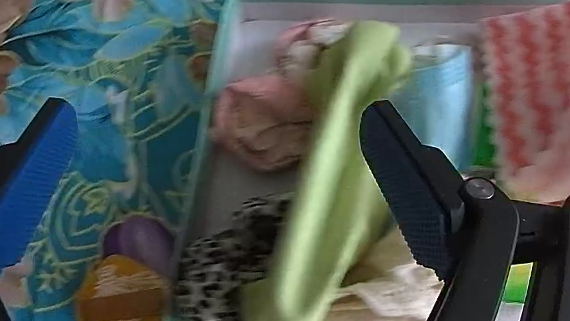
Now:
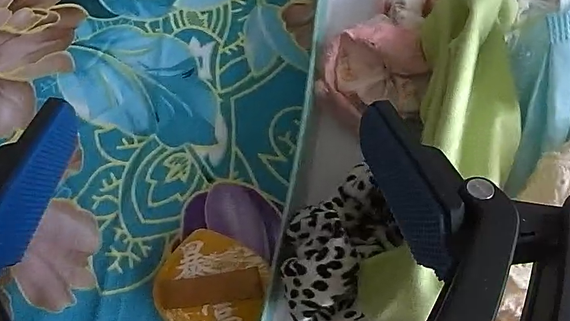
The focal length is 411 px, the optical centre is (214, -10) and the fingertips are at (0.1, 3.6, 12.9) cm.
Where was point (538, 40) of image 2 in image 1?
[416, 91]
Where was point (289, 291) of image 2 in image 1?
[180, 308]
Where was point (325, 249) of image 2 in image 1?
[206, 273]
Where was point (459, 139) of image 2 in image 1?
[324, 183]
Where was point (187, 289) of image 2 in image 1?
[104, 306]
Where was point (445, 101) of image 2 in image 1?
[313, 150]
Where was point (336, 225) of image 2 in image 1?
[217, 253]
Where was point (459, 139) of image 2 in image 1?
[325, 183]
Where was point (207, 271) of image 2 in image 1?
[119, 291]
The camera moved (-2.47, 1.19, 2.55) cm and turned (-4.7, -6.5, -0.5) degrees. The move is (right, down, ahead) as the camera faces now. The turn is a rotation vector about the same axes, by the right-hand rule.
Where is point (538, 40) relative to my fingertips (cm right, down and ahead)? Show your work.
In image 1: (416, 91)
Lens distortion: too large to triangulate
Depth: about 12.5 cm
Right of the camera: about 12.9 cm
Down from the camera: about 2.0 cm
Offset = (right, down, depth) - fingertips = (12.9, 2.0, 12.5) - (0.1, 3.6, 12.9) = (12.8, -1.6, -0.4) cm
Between the fingers? no
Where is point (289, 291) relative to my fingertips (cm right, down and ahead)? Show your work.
In image 1: (180, 308)
Lens distortion: too large to triangulate
Depth: about 11.1 cm
Right of the camera: about 2.6 cm
Down from the camera: about 10.3 cm
Offset = (right, down, depth) - fingertips = (2.6, 10.3, 11.1) - (0.1, 3.6, 12.9) = (2.5, 6.7, -1.8) cm
Between the fingers? no
